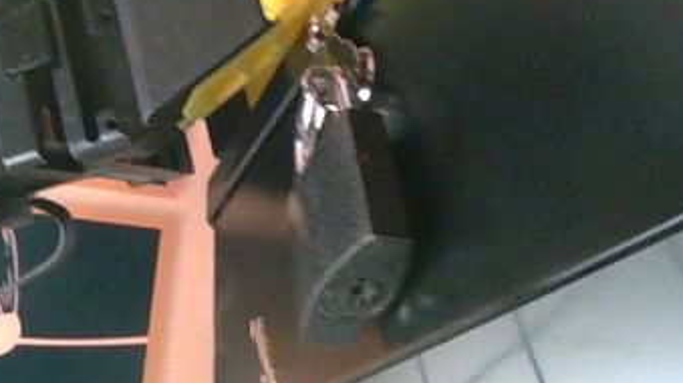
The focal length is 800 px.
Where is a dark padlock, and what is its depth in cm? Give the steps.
Position in the image: (353, 287)
Endpoints: (347, 109), (359, 335)
Size in the image = √((359 - 347)² + (335 - 109)²) = 226 px
Physical size ≈ 4.8 cm
Depth = focal length · physical size / size in the image = 800 · 4.8 / 226 = 17.0 cm
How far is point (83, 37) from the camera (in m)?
0.191
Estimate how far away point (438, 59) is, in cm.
15.6
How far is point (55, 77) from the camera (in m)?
0.188
